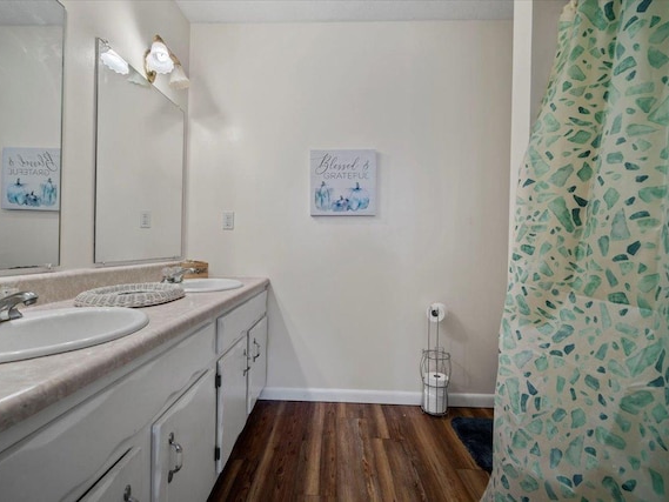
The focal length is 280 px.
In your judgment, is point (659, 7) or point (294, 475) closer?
point (659, 7)

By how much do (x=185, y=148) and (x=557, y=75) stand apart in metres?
1.90

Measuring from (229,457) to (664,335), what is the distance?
5.26 ft

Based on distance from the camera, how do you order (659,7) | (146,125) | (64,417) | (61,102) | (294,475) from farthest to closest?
(146,125)
(294,475)
(61,102)
(659,7)
(64,417)

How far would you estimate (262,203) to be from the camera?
1.86 m

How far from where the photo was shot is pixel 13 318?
0.66 meters

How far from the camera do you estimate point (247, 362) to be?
1.42 meters

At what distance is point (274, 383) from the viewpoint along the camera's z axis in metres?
1.86

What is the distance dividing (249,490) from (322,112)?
2050mm

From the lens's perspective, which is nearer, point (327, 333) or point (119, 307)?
point (119, 307)

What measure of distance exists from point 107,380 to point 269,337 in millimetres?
1366

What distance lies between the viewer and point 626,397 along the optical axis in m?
0.64

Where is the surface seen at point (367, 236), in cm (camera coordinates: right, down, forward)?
(21, -9, 186)

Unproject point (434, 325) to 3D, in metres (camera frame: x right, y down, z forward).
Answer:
(0.64, 0.48, 1.86)

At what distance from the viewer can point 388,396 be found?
6.07 ft

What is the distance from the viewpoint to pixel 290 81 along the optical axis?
72.4 inches

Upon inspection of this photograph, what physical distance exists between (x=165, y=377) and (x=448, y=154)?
189 centimetres

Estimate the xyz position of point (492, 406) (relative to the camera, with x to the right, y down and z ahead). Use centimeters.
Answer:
(100, 99, 186)

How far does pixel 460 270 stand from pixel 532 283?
1081 mm

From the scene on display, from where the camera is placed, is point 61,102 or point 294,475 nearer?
point 61,102

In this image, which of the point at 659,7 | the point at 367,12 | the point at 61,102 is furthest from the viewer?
the point at 367,12

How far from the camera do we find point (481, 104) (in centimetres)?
185

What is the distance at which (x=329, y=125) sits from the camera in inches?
72.8
